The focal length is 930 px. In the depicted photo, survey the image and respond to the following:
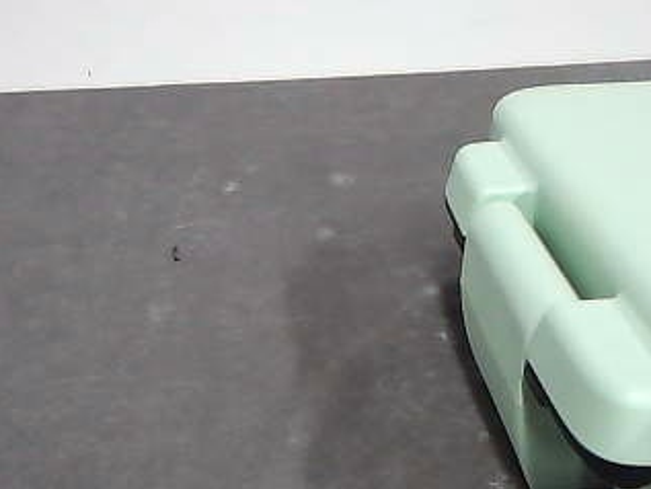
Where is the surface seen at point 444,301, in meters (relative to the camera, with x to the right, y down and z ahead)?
(0.054, 0.026, 0.420)

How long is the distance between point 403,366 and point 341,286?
72mm

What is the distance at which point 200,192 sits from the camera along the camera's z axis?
1.755 ft

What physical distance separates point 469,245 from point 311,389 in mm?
85

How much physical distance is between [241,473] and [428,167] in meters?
0.286

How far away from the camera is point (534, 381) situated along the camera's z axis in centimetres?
26.3

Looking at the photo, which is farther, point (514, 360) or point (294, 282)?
point (294, 282)

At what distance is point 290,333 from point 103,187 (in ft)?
0.645

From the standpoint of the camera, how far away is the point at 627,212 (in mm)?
289

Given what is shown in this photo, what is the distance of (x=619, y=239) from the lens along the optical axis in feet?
0.905

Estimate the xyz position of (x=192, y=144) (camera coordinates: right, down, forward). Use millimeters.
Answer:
(-84, -63, 602)

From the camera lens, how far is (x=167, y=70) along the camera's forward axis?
708 mm

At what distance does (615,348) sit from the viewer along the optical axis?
23.7 cm

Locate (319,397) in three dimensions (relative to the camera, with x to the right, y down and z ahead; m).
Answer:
(-0.002, 0.059, 0.357)

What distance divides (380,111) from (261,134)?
0.291 ft

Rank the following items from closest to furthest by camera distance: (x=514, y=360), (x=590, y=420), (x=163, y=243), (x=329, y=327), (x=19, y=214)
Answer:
(x=590, y=420)
(x=514, y=360)
(x=329, y=327)
(x=163, y=243)
(x=19, y=214)

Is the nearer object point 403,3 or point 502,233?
point 502,233

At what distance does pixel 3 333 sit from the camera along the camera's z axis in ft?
1.331

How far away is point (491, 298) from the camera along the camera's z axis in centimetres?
30.7

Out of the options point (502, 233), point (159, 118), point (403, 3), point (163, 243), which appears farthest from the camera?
point (403, 3)

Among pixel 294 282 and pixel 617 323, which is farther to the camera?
pixel 294 282

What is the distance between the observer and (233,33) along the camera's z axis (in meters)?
0.702

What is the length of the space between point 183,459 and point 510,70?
48.9cm
